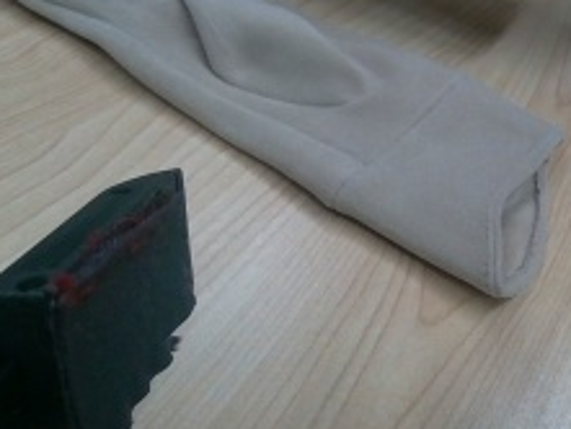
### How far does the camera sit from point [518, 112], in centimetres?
20.1 centimetres.

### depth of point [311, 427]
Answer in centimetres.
13.2 centimetres.

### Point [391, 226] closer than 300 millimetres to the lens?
Yep.

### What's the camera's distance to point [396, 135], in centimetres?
19.3 centimetres.

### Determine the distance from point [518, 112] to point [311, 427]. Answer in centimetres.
13.9 centimetres.

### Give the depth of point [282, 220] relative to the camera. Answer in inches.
6.8 inches.

